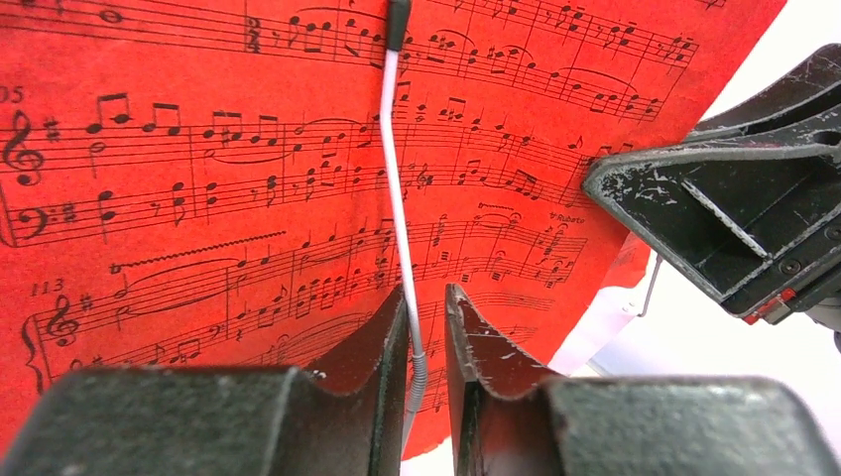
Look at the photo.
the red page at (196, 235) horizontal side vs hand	Left
